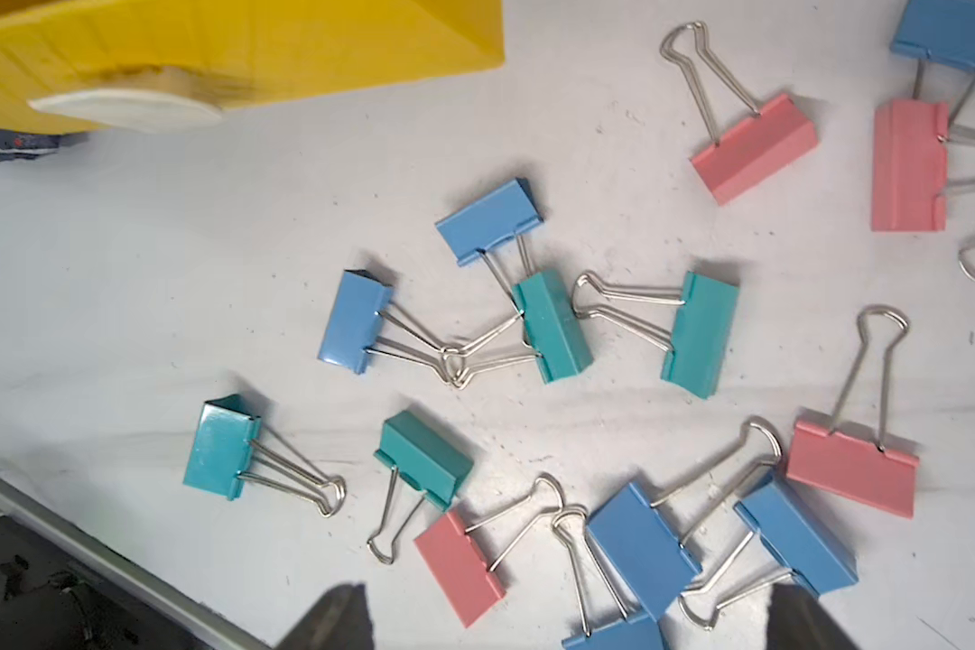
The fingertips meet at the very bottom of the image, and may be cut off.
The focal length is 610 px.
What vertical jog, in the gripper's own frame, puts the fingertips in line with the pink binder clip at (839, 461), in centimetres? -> The TCP, moving up or down in the gripper frame to center on the pink binder clip at (839, 461), needs to go 9.9 centimetres down.
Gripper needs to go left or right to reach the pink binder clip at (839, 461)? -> To center on the pink binder clip at (839, 461), the arm must translate right.
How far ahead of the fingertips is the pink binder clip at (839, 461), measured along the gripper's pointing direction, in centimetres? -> The approach depth from the fingertips to the pink binder clip at (839, 461) is about 14.0 centimetres.
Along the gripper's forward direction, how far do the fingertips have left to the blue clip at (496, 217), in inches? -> Measured along the approach axis, the fingertips are short of the blue clip at (496, 217) by 9.0 inches.
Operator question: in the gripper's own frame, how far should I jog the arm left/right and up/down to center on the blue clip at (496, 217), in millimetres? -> The in-plane displacement from the gripper axis to the blue clip at (496, 217) amounts to 39 millimetres to the left and 28 millimetres down.
